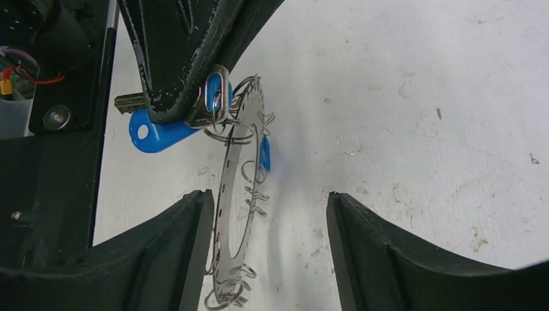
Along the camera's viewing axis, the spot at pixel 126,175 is 34.5 cm out.
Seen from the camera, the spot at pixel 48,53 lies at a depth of 35.2 cm.
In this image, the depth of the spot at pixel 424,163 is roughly 31.8 cm.
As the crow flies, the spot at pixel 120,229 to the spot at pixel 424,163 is 29.5 cm.
